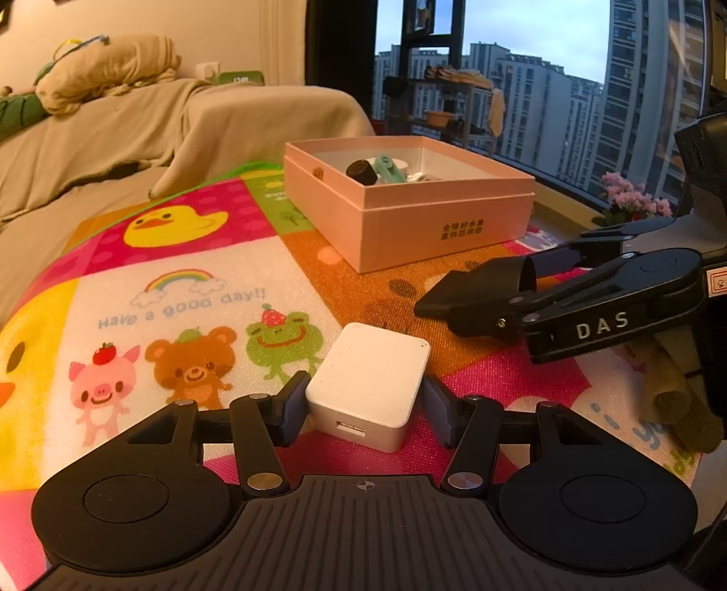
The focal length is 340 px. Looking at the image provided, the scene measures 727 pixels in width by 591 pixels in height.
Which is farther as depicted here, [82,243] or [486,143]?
[486,143]

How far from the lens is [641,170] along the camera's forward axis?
1.55 meters

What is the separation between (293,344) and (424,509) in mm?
149

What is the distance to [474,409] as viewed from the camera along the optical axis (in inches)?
3.75

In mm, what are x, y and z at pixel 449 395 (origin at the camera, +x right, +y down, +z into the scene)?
(29, 33, 113)

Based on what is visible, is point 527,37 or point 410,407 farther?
point 527,37

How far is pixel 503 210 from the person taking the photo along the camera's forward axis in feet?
0.95

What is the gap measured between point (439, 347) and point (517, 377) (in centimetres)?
5.0

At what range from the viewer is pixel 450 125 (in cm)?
208.1

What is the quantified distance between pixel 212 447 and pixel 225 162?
0.44 metres

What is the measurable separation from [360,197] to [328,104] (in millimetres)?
346

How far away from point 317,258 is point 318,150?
0.18 meters

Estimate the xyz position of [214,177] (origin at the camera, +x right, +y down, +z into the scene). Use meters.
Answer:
(-0.225, -0.184, 0.448)

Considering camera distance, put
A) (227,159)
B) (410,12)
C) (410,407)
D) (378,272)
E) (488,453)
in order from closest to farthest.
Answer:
1. (488,453)
2. (410,407)
3. (378,272)
4. (227,159)
5. (410,12)

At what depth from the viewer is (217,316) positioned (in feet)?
0.67

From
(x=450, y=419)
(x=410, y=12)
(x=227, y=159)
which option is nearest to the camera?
(x=450, y=419)

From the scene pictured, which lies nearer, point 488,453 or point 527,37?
point 488,453

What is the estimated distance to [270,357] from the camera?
182 mm

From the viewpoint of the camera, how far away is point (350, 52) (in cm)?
83.9

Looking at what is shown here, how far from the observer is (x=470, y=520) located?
0.161 feet

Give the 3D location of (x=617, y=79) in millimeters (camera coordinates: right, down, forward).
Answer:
(1680, -1475, 1418)

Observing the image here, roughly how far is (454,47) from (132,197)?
267.6 centimetres

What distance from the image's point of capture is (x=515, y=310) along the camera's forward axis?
0.14 meters
